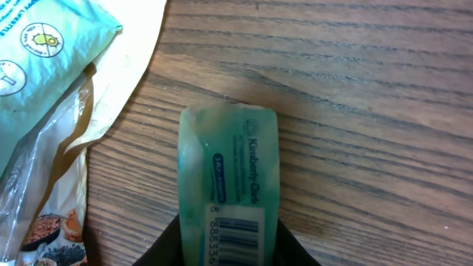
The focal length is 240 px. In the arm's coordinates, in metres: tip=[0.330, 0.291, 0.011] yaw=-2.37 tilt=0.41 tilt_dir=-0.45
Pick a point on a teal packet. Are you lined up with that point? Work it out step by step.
Teal packet: at (229, 150)
Spot straight below the gripper: (233, 219)
Error right in the picture ≈ 0.004 m
Error up in the picture ≈ 0.031 m
Picture right, in the arm's axes = (cos(yaw), sin(yaw)) = (cos(-2.37), sin(-2.37)) = (-0.717, -0.697)
Picture up, in the arm's axes = (-sin(yaw), cos(yaw)) = (0.697, -0.717)
Move = error right × picture right + error up × picture up = 0.004 × (-0.717, -0.697) + 0.031 × (0.697, -0.717) = (0.019, -0.025) m
New position = tip + move = (0.330, 0.291) + (0.019, -0.025) = (0.349, 0.266) m
Length of the move = √(0.019² + (-0.025)²) = 0.031 m
Lined up (within 0.02 m)? 0.031 ≥ 0.02, so no
